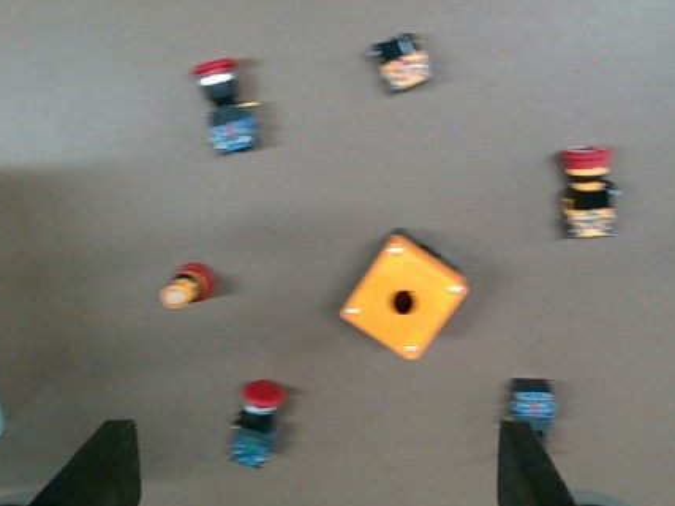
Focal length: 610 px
- camera distance: the surface at 192,367 less than the surface at 416,264?
= no
- the surface at 552,228 or the surface at 144,317 nearer to camera
= surface at 552,228
- Tell me how far it is between the surface at 552,228 and the surface at 444,223. Use cm.
= 9.6
- How much distance separates the camera from the surface at 353,11 (cm)?
= 51.8
- Guess how far the surface at 444,223 is from the lens. Use cm.
= 55.1
- Find the depth of the surface at 315,247. Use cm.
= 57.5
